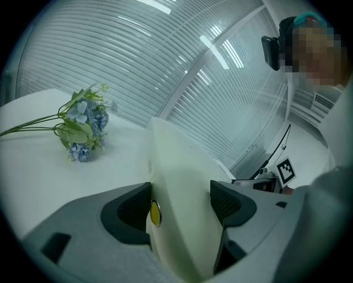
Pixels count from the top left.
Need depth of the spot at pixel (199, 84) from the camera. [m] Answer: 0.34m
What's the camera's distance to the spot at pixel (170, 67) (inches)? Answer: 11in
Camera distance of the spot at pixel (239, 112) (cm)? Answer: 51cm
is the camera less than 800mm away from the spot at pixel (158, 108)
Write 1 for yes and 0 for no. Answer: 1
